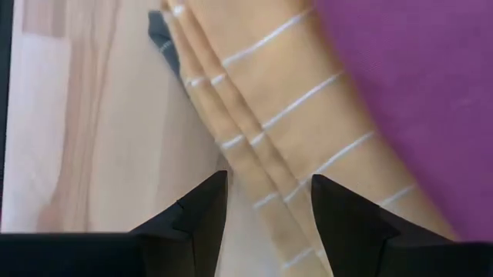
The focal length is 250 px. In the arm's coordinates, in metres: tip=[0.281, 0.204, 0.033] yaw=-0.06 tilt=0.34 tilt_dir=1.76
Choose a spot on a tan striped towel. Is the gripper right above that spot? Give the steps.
Tan striped towel: pixel (269, 100)
Where the gripper would land: (271, 175)
Error right in the picture ≈ -0.001 m
Error up in the picture ≈ 0.037 m
Picture right, in the arm's axes = (cos(yaw), sin(yaw)) = (cos(-0.06), sin(-0.06)) = (0.998, -0.060)
Picture up, in the arm's axes = (-sin(yaw), cos(yaw)) = (0.060, 0.998)
Move = error right × picture right + error up × picture up = -0.001 × (0.998, -0.060) + 0.037 × (0.060, 0.998) = (0.001, 0.037) m
New position = tip + move = (0.281, 0.204) + (0.001, 0.037) = (0.282, 0.241) m
Distance to move = √(0.001² + 0.037²) = 0.037 m
Lined up (within 0.02 m)? 0.037 ≥ 0.02, so no
